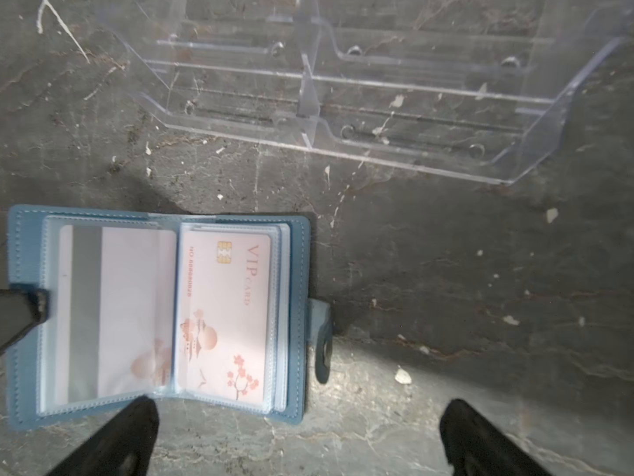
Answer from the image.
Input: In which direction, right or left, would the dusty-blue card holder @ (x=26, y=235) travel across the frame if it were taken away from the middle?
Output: Left.
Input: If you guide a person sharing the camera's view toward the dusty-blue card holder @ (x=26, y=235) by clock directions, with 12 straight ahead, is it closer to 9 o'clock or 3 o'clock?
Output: 9 o'clock.
